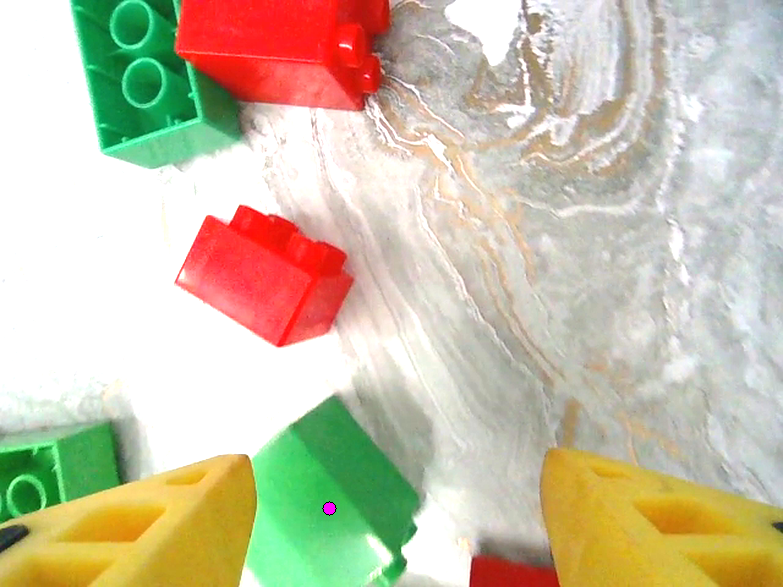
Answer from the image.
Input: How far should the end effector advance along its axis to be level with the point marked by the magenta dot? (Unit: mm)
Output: 7
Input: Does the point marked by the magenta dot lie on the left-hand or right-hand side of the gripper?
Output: left
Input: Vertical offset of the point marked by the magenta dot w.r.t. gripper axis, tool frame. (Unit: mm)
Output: 17 down
